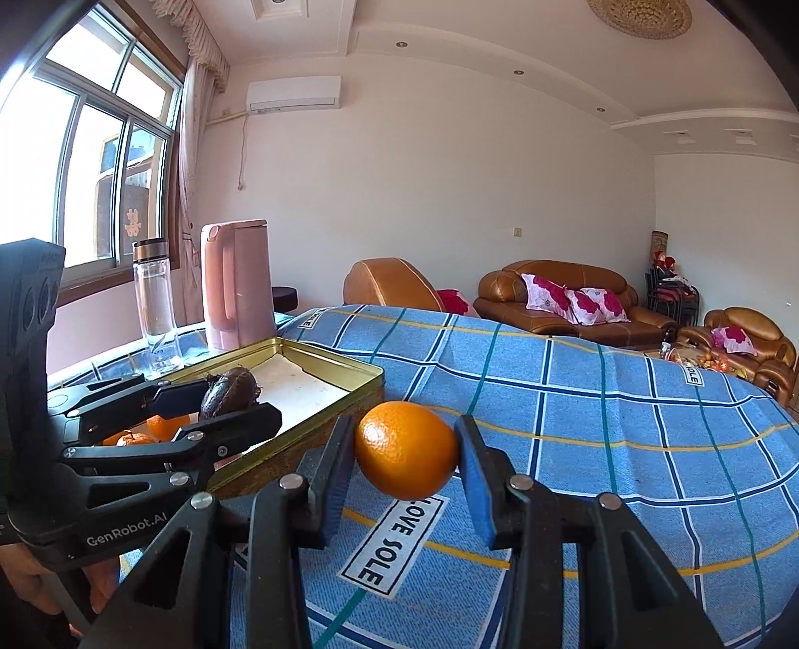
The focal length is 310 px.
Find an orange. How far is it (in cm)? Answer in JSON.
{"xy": [406, 452], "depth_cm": 9.7}
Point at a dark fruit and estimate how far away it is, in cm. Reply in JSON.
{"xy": [234, 391], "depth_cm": 13.0}
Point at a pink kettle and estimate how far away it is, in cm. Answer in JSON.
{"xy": [237, 285], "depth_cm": 43.4}
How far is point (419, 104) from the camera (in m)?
2.105
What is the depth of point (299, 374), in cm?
38.8
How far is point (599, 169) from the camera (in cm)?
262.2
